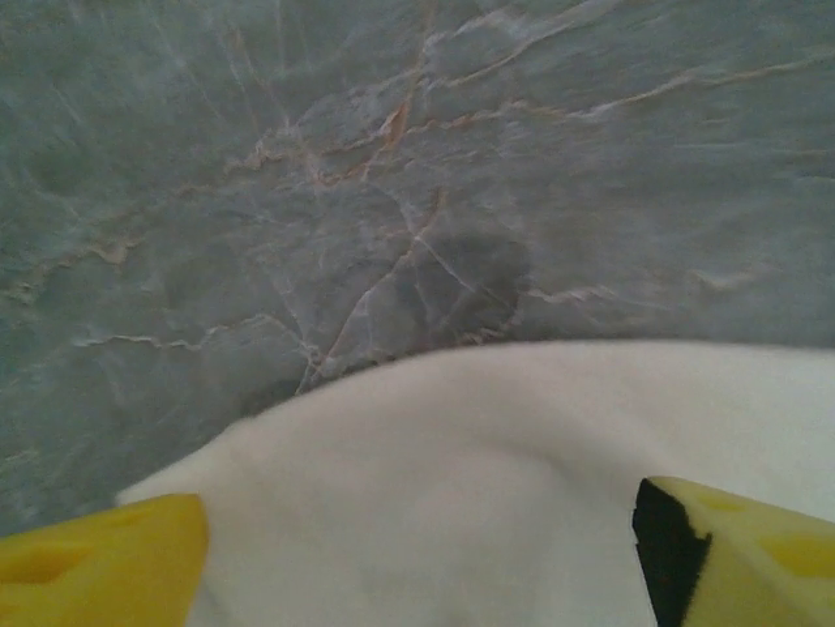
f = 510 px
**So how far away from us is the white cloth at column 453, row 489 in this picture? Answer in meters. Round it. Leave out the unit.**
0.11

